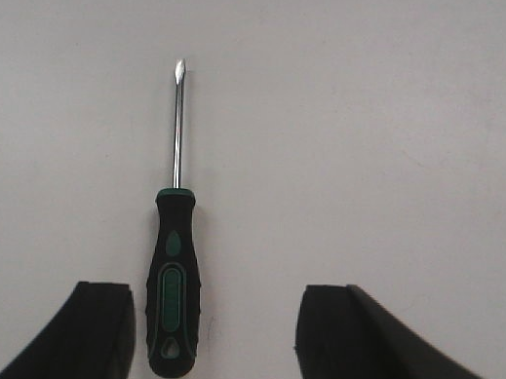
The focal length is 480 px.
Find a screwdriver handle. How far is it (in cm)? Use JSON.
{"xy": [173, 309], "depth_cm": 26.8}
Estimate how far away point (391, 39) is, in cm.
34.9
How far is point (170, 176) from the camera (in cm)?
32.4
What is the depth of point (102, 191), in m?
0.322
